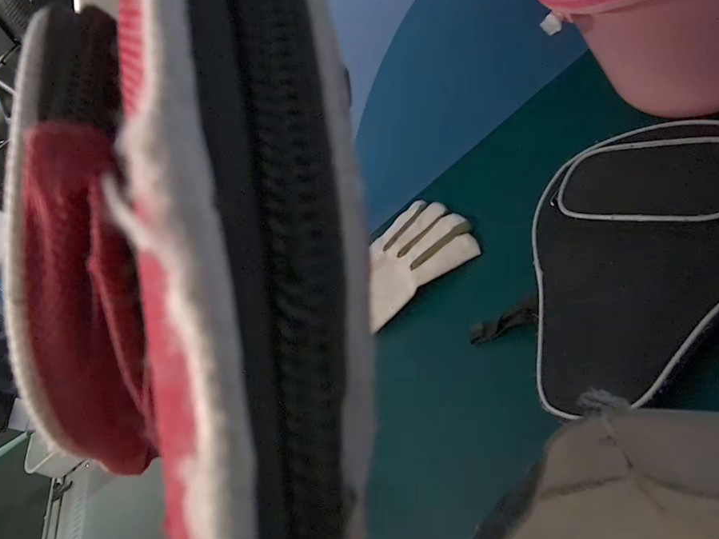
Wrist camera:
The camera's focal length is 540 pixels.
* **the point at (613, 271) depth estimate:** 53.5 centimetres.
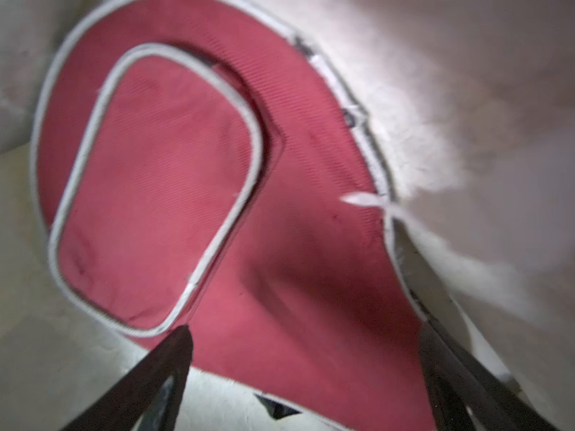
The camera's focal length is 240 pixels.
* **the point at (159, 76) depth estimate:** 10.3 centimetres.
